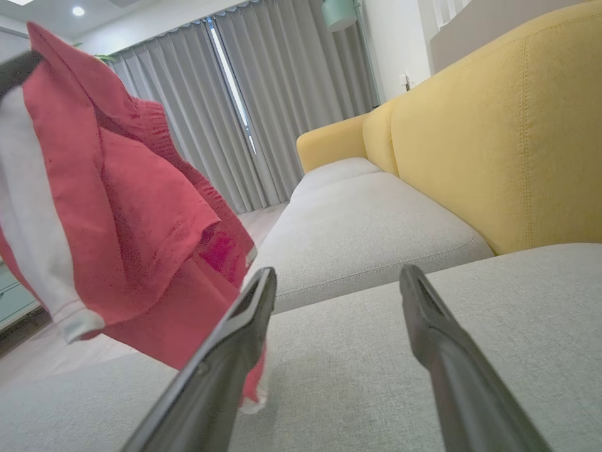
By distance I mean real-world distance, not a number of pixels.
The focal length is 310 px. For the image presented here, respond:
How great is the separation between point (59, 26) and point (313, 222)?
3766 mm

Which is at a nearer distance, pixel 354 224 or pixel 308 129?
pixel 354 224

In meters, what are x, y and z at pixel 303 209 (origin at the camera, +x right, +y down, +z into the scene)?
(0.010, -0.057, 1.135)

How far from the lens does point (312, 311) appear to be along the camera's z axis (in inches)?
16.69

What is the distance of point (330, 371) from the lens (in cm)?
28.1

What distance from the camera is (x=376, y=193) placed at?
102.3 cm

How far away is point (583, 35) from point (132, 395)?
0.76 metres

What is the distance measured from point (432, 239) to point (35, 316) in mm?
2743

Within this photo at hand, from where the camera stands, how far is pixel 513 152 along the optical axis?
479 mm

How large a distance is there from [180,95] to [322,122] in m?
1.54

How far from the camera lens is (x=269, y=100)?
3.49 metres

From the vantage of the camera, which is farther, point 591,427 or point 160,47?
point 160,47

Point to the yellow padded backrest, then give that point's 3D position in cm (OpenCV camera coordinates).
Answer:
(533, 125), at (35.6, -15.5, 44.6)

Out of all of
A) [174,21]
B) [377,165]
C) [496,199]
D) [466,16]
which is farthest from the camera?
[174,21]

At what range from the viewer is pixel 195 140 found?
3674 millimetres

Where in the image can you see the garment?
(138, 213)

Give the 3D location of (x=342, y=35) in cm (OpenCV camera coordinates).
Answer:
(42.5, -193.4, 325.5)

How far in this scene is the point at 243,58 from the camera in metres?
3.41

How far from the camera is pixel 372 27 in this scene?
2.69m
